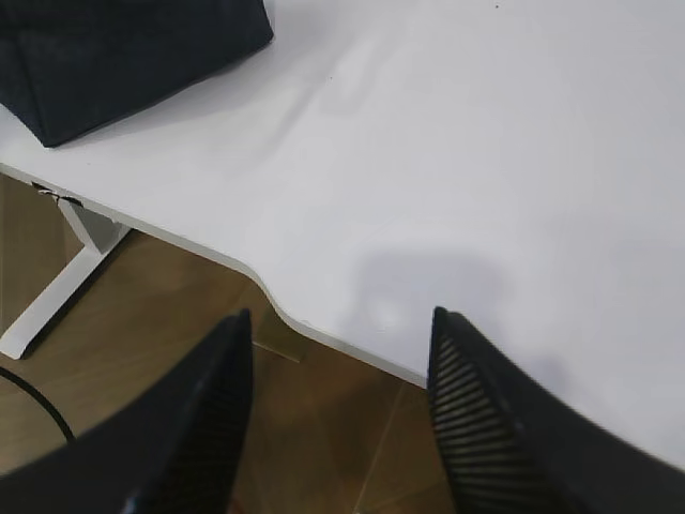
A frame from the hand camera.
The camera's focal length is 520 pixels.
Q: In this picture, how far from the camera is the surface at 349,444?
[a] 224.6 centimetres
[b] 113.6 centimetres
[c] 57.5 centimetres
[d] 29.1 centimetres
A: [b] 113.6 centimetres
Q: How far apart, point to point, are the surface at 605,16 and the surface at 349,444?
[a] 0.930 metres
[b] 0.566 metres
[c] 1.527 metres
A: [a] 0.930 metres
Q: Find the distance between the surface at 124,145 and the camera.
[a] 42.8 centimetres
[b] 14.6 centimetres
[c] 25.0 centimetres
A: [a] 42.8 centimetres
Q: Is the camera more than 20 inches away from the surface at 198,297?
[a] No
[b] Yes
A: [b] Yes
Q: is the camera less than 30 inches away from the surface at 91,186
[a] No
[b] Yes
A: [b] Yes
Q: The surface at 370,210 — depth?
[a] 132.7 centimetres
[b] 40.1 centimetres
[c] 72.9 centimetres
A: [b] 40.1 centimetres
